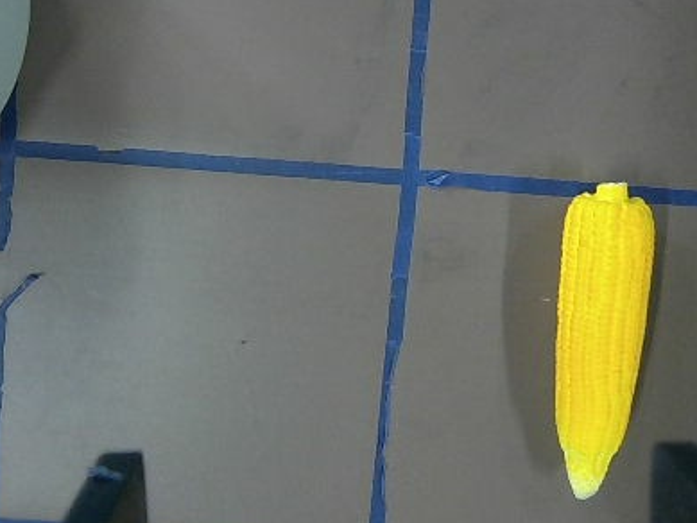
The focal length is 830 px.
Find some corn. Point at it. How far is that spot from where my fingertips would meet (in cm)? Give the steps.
Where the fingertips would meet: at (393, 467), depth ≈ 16.0 cm
Corn: at (608, 228), depth ≈ 45.7 cm
Ahead = object depth − fingertip depth = 45.7 − 16.0 = 29.7 cm
Right of the fingertips ≈ 14.1 cm
Down from the fingertips ≈ -2.4 cm
Straight-line distance = √(ahead² + right² + down²) = √(29.7² + 14.1² + (-2.4)²) = 33.0 cm
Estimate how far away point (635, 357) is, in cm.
46.9
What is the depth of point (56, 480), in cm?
51.3
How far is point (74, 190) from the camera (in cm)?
50.0
